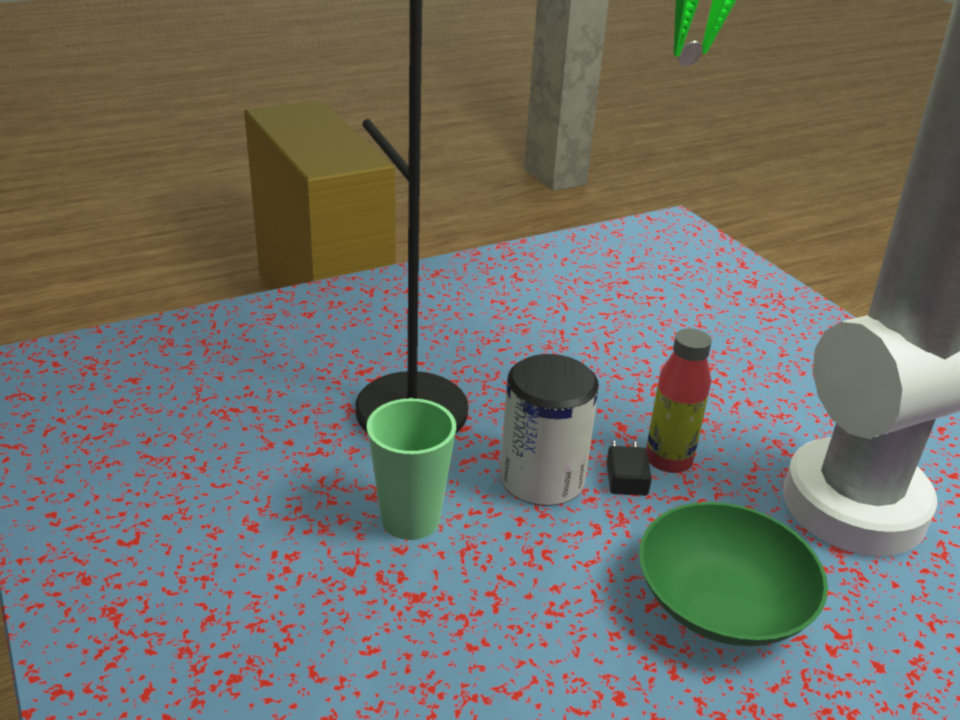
Q: is the coin seen at (690, 53) nearer to camera compared to the cup seen at (411, 472)
Return a boolean.
A: false
Q: What's the distance from my viewpoint to the bottle seen at (680, 403)?
A: 0.809 m or so.
Q: Does the plug seen at (628, 470) lie beyond 2 m of the camera? Return a boolean.
A: false
Q: Determine whether the point at (607, 459) is positioned farther from the camera than the point at (166, 571). Return a boolean.
A: true
Q: What's the straight distance from the bottle seen at (680, 403) over to the cup seen at (411, 472)?
A: About 0.243 m.
Q: the depth at the point at (280, 71)?
A: Roughly 3.798 m.
